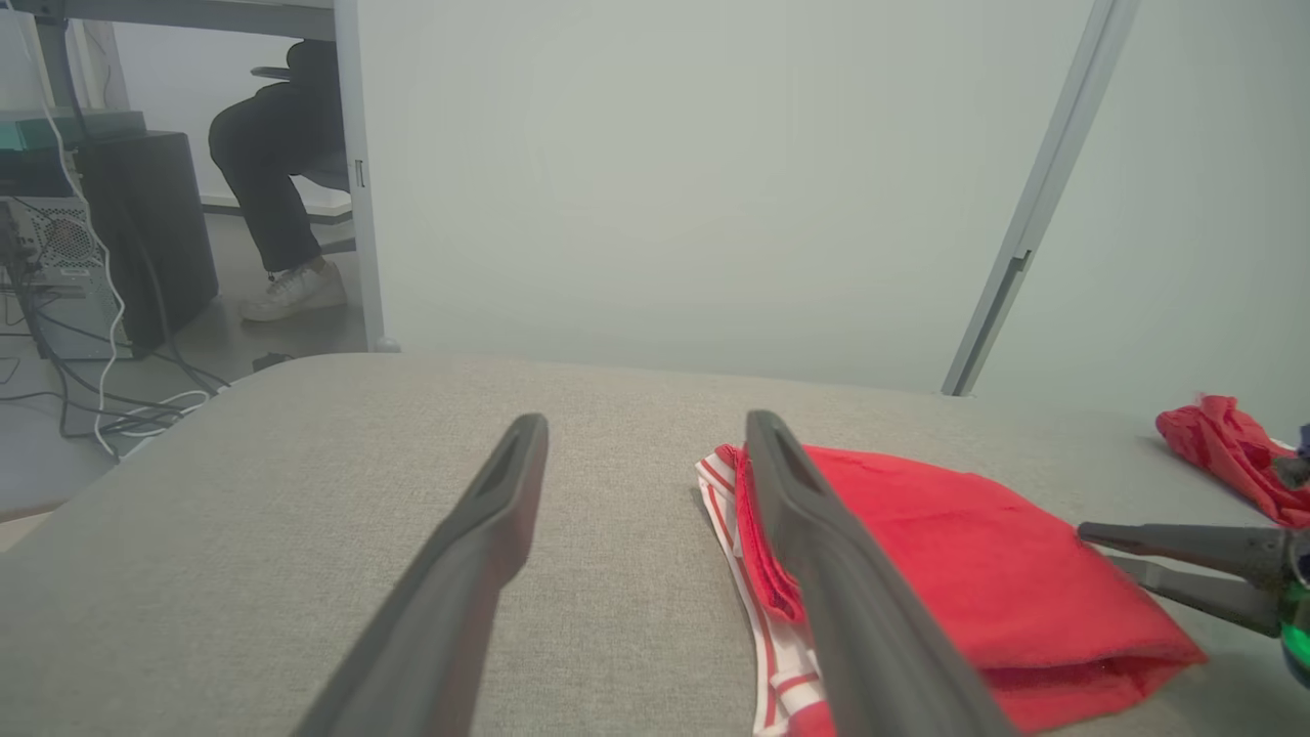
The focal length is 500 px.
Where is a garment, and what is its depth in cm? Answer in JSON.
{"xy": [279, 129], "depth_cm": 129.6}
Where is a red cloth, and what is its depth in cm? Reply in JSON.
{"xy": [1212, 433], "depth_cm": 45.4}
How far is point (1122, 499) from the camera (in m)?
0.392
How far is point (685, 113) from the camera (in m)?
0.717
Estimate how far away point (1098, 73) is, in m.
0.701
